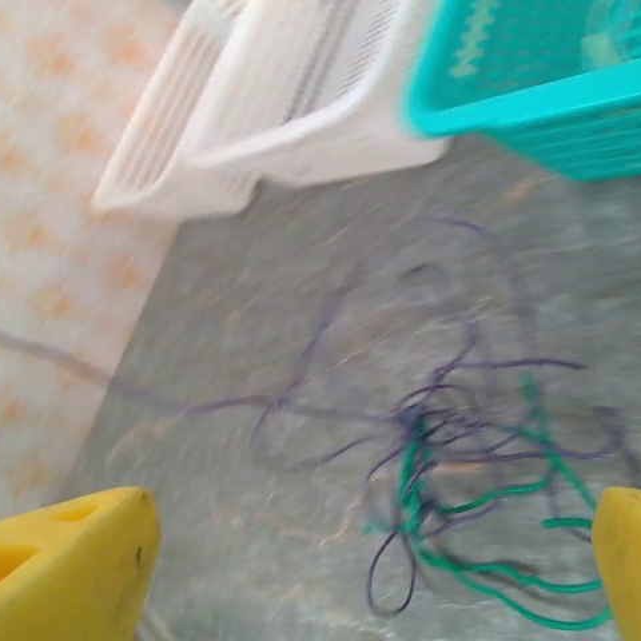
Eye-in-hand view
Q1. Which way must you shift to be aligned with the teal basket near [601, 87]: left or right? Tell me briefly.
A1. My answer: right.

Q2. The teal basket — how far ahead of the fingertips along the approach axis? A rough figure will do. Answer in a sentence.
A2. That'd be 5 inches.

